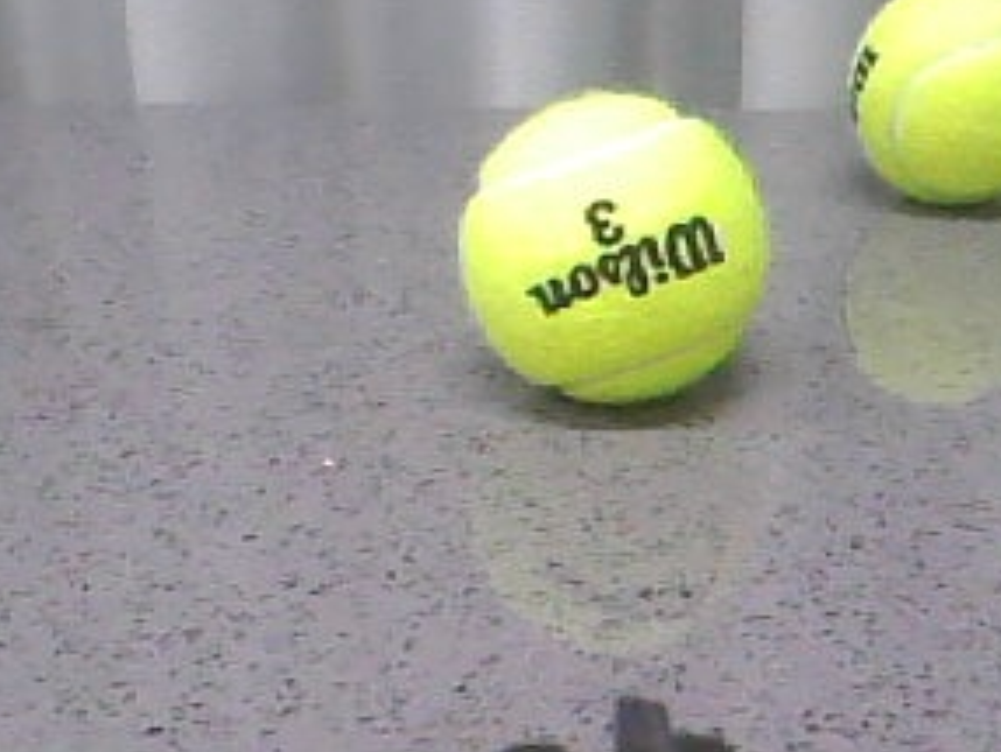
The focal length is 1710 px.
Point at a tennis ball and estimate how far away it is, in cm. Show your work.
Pixel: (614, 218)
Opposite edges: (460, 246), (768, 246)
Size in the image = 768 − 460 = 308 px
Real size ≈ 6.7 cm
Distance = focal length × real size ÷ size in the image = 1710 × 6.7 ÷ 308 = 37.2 cm
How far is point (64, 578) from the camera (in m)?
0.32
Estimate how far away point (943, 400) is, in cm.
39.1
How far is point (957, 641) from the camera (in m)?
0.29
